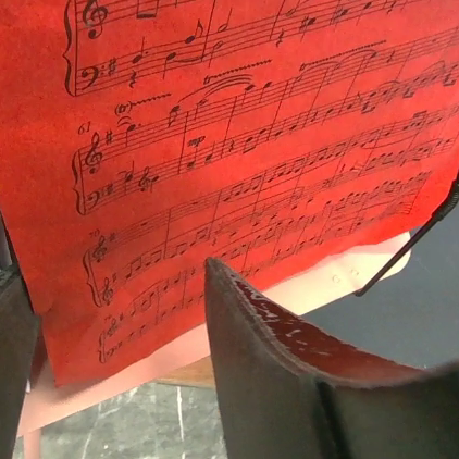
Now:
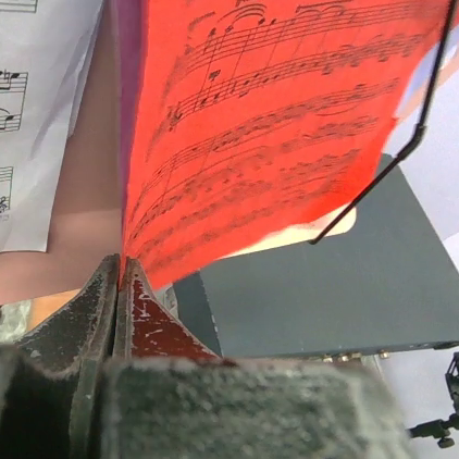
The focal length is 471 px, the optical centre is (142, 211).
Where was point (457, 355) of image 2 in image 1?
out of view
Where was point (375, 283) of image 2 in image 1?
out of view
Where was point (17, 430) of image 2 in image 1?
on the gripper
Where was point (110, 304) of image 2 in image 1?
on the gripper
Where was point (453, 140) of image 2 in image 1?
out of view
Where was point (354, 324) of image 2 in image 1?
[441, 337]
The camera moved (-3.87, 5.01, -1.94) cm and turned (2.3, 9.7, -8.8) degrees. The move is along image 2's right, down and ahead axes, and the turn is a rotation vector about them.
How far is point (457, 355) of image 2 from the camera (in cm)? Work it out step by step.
Same point in image 1: out of view, so can't triangulate
Depth by eye ≈ 60.9 cm
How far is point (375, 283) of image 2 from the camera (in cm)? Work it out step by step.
Same point in image 1: out of view, so can't triangulate
Depth by eye ≈ 51.8 cm
